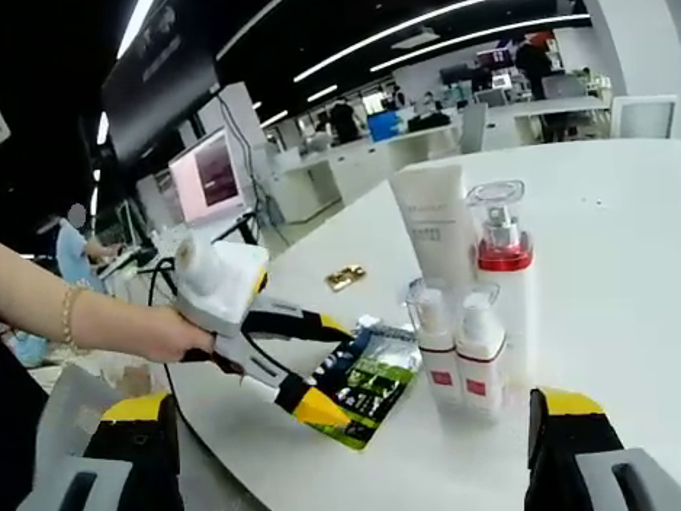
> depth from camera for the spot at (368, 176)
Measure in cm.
about 292.6 cm
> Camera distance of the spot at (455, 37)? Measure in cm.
about 417.3 cm
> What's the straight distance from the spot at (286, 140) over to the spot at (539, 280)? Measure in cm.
about 557.2 cm
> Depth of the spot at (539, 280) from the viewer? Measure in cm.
about 31.7 cm
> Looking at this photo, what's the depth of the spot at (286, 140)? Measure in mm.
about 5311 mm
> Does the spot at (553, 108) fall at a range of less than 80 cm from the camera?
no
